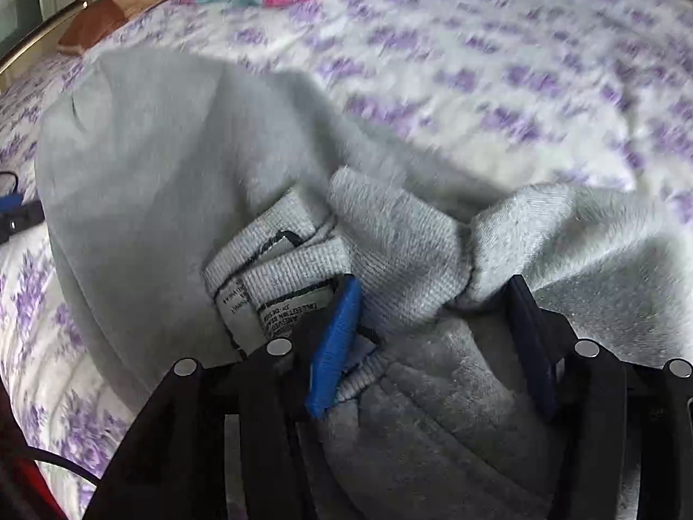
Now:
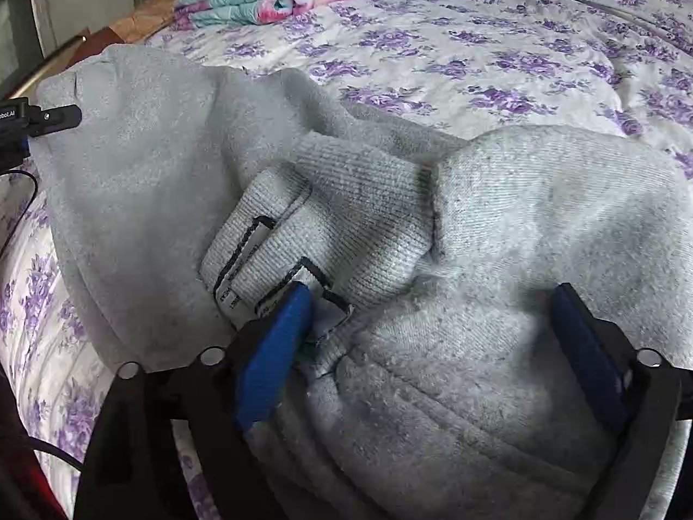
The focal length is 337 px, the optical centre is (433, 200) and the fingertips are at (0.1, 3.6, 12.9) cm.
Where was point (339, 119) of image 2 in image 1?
[353, 142]
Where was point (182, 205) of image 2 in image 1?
[184, 217]
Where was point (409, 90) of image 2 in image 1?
[417, 102]
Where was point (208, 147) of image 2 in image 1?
[215, 155]
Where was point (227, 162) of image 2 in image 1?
[234, 175]
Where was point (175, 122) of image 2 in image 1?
[182, 127]
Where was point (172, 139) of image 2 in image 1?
[178, 145]
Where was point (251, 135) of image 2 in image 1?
[261, 148]
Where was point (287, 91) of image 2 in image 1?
[295, 100]
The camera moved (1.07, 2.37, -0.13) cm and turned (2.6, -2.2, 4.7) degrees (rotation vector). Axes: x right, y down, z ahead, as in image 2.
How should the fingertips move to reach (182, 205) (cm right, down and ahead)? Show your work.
Same point in image 1: (184, 217)
Lens distortion: too large to triangulate
Depth by eye ≈ 14.8 cm
Right of the camera ≈ -13.9 cm
Down from the camera ≈ 0.3 cm
Offset = (right, down, depth) − fingertips = (-13.9, 0.3, 14.8) − (0.1, 3.6, 12.9) = (-14.0, -3.3, 1.9) cm
Would the fingertips close on that exact spot? no
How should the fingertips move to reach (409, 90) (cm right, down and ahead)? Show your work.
Same point in image 1: (417, 102)
Lens distortion: small
Corrected for the turn = (417, 102) rotated by (-2.6, 2.2, -4.7) degrees = (423, 120)
Disparity in y = 120 − 90 = 30 px
Pixels from centre = 120 − 200 = -80 px
Depth = (focal length × move down − pixels from centre × move ahead) / disparity = (337 × 2.37 − (-80) × (-0.13)) / 30 = (798.69 − 10.4) / 30 = 788.29 / 30 = 26.3 cm
Right of the camera ≈ -1.9 cm
Down from the camera ≈ -9.0 cm
Offset = (right, down, depth) − fingertips = (-1.9, -9.0, 26.3) − (0.1, 3.6, 12.9) = (-2.0, -12.6, 13.4) cm
Would the fingertips close on that exact spot? no
